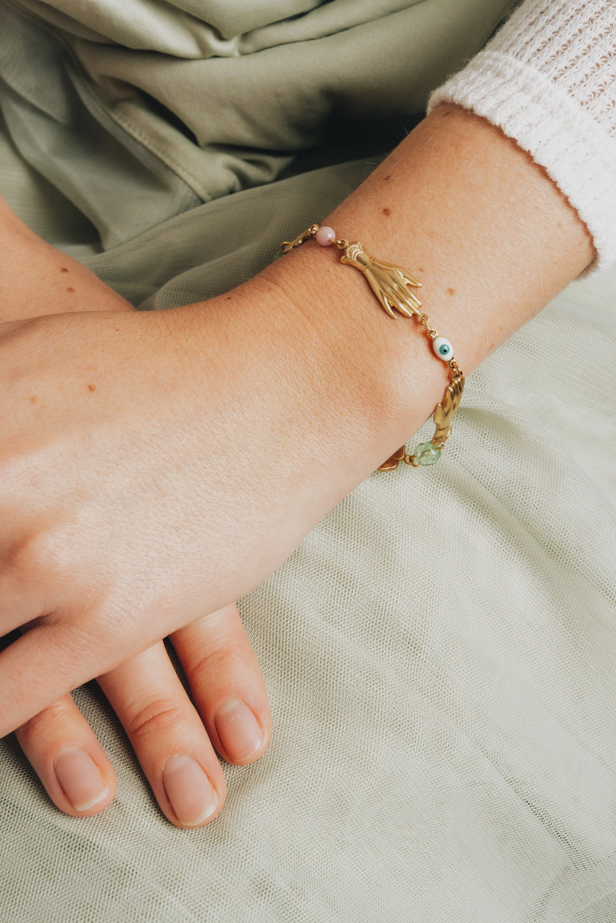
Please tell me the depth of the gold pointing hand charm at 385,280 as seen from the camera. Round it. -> 20 cm, roughly.
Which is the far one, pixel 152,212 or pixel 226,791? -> Pixel 152,212.
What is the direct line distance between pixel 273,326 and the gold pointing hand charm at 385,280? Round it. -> About 3 cm apart.
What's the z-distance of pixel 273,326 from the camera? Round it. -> Estimated at 20 cm.
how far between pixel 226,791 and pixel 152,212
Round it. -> Roughly 17 cm in a straight line.
